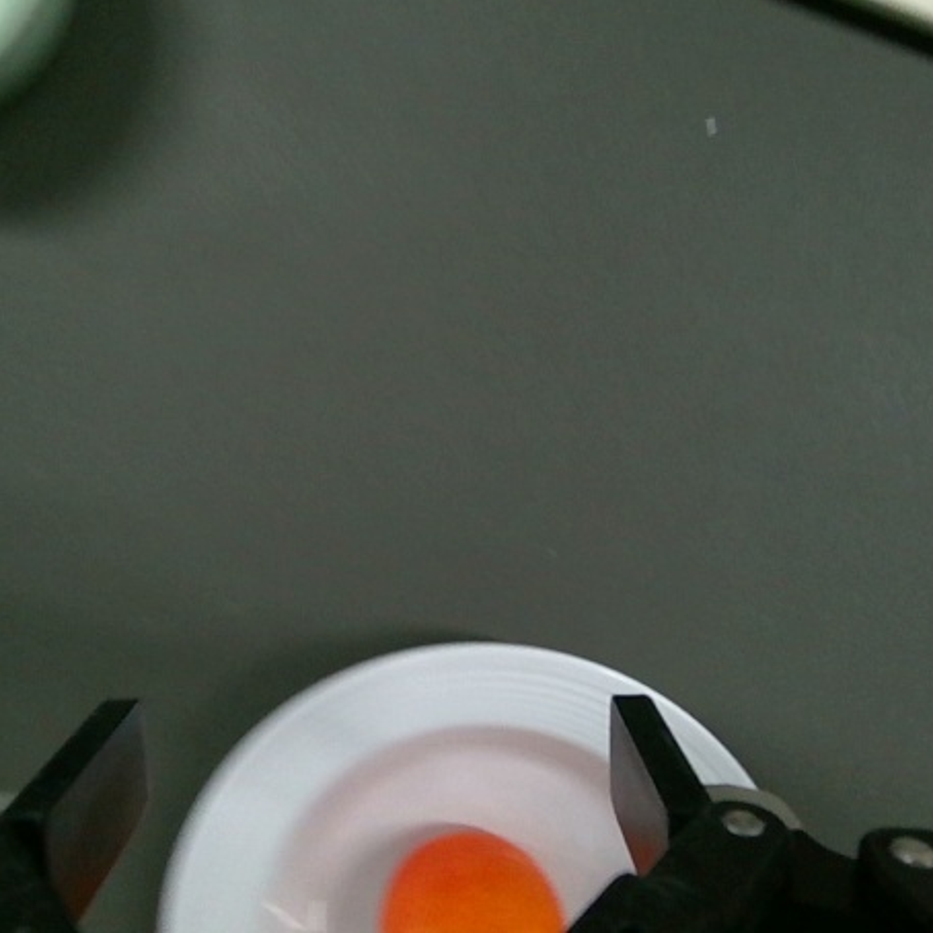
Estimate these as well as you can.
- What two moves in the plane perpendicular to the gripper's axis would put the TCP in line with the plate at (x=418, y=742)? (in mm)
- Right: 5 mm, down: 48 mm.
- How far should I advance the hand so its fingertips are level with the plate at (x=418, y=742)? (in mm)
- Approx. 104 mm.
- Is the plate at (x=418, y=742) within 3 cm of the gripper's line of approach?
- No
